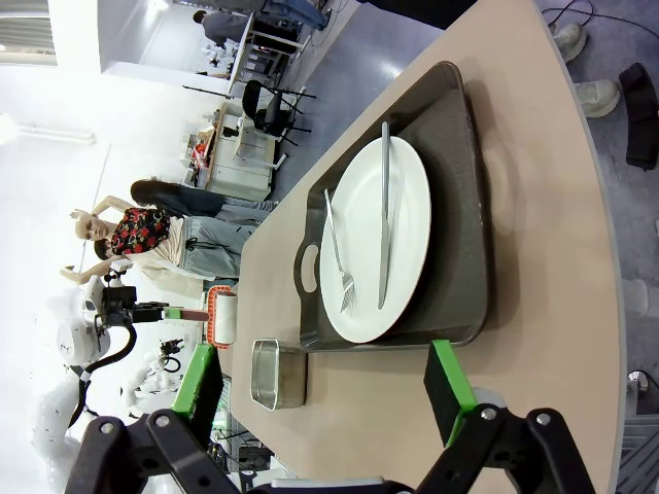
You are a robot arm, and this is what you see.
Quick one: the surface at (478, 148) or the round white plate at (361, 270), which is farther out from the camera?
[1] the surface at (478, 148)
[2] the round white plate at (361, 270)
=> [2]
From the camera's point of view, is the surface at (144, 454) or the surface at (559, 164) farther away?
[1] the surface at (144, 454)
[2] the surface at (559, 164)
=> [2]
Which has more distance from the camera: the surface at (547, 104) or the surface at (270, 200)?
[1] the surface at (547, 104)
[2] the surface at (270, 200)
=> [2]
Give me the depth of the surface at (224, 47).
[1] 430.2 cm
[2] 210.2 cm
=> [1]
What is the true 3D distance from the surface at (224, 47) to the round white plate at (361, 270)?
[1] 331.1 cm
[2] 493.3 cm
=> [2]
